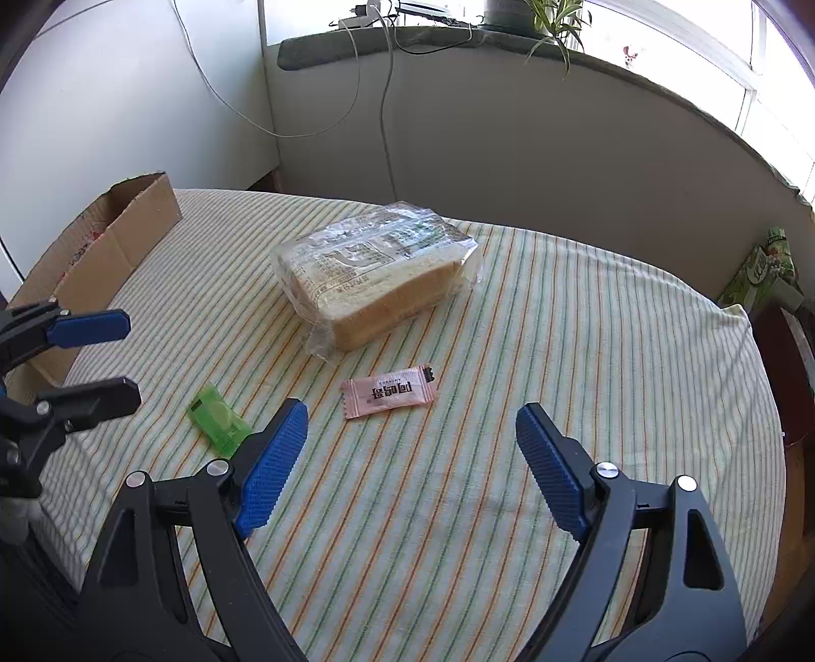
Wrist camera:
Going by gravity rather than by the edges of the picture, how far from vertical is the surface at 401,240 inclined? about 80°
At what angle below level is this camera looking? about 54°
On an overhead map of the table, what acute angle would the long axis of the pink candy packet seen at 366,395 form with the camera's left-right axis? about 12°
